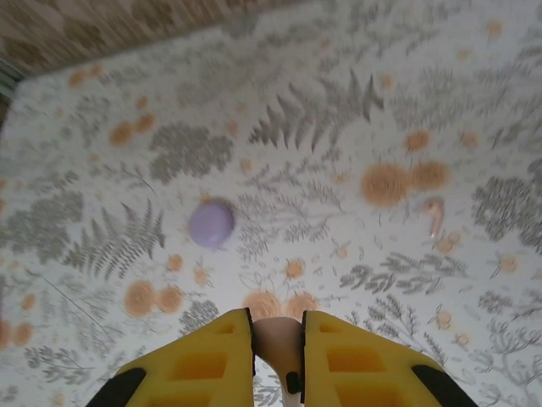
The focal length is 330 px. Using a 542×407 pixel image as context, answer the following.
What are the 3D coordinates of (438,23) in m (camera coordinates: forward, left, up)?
(0.363, -0.183, 0.199)

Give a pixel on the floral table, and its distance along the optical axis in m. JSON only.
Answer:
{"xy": [406, 102], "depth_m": 0.344}

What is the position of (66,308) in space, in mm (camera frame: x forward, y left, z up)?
(401, 253, -128)

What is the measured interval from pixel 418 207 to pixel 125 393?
29.8 cm

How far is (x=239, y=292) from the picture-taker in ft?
1.098

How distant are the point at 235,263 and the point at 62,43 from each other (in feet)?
1.736

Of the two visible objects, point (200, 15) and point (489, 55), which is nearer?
point (489, 55)

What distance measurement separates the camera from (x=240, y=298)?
1.090 ft

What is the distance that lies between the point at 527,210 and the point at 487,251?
0.048 meters

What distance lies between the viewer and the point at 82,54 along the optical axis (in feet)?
1.960

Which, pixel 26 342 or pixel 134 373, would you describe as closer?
pixel 134 373

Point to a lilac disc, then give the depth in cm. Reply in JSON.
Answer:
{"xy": [210, 224], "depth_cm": 34.9}

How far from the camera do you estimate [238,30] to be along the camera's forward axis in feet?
1.519

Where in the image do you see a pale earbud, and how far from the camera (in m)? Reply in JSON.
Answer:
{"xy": [275, 338], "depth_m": 0.089}

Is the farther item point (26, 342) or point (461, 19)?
point (26, 342)

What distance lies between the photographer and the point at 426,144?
12.68 inches

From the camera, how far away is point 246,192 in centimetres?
37.1

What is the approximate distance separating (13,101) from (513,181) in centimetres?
77.0

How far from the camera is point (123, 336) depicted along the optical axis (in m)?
0.362

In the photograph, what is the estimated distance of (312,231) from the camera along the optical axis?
33.1cm
